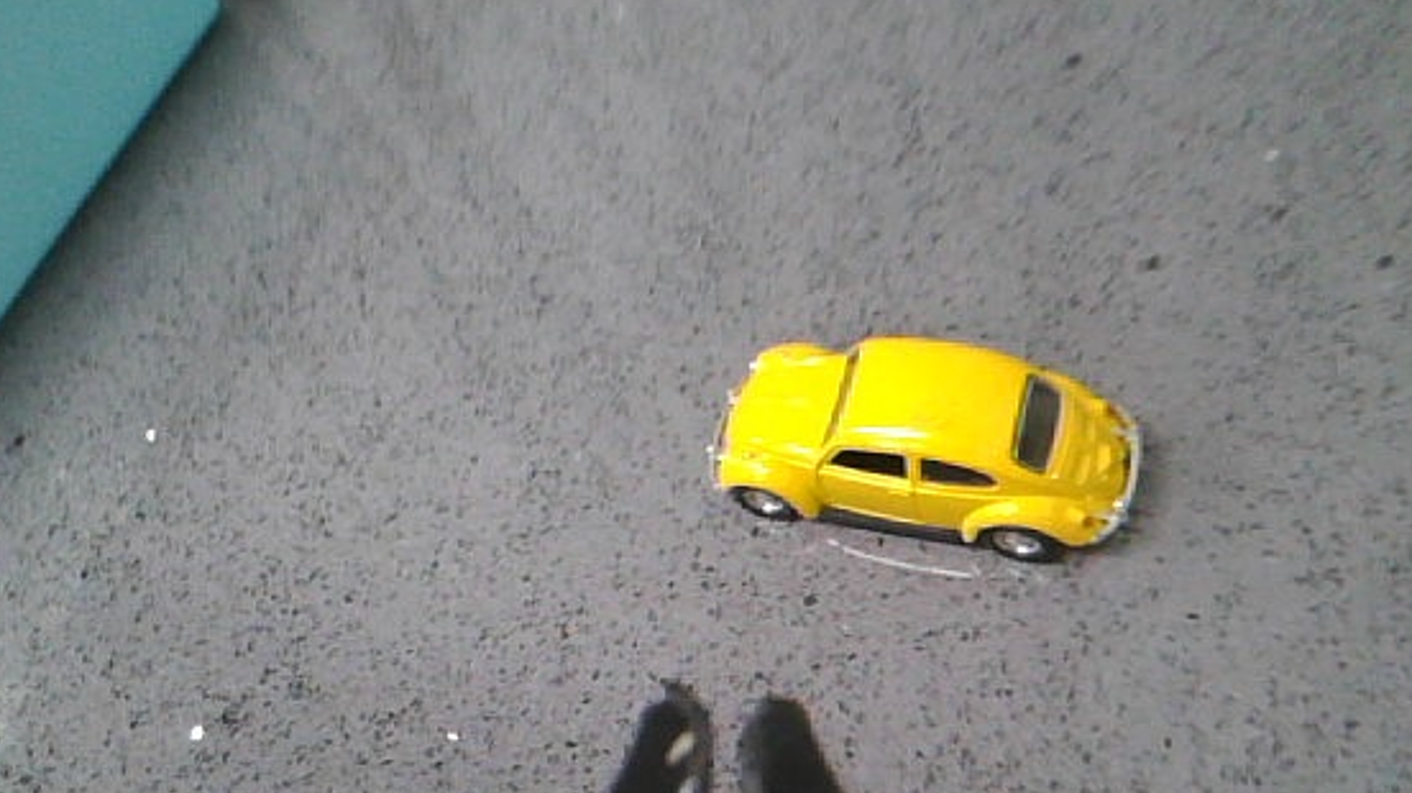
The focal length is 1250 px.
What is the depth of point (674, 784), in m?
0.095
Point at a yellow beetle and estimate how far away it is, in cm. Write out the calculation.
Location: (909, 433)
Endpoints: (730, 408), (1136, 475)
Size in the image = sqrt((1136 - 730)^2 + (475 - 408)^2) = 411 px
True size ≈ 10.7 cm
Distance from the camera = focal length * true size / size in the image = 1250 * 10.7 / 411 = 32.5 cm
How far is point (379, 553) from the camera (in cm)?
37.8
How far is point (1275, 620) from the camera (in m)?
0.301
